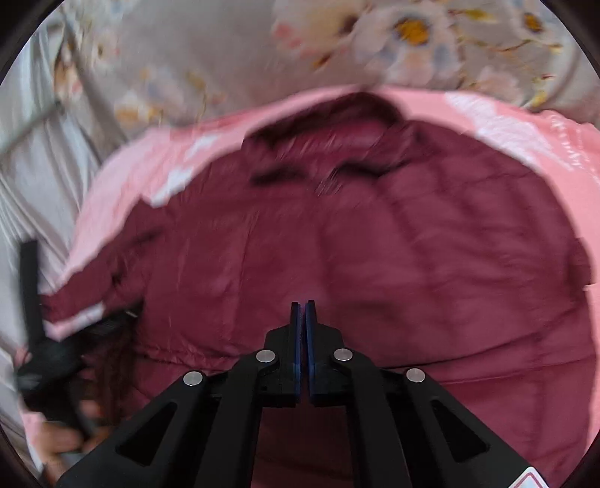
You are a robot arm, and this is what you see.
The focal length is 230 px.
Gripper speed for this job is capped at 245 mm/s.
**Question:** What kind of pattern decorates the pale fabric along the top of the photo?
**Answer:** It has a floral pattern with large pale flowers.

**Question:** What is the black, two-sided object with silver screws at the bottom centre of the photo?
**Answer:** A gripper

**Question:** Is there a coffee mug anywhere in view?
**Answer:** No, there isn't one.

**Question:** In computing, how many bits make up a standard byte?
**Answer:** Eight bits

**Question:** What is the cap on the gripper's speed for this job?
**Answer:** The gripper's speed is capped at 245 mm/s.

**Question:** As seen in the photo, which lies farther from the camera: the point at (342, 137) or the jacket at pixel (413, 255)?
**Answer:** the point at (342, 137)

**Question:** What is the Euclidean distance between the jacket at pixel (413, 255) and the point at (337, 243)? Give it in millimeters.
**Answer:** ~59 mm

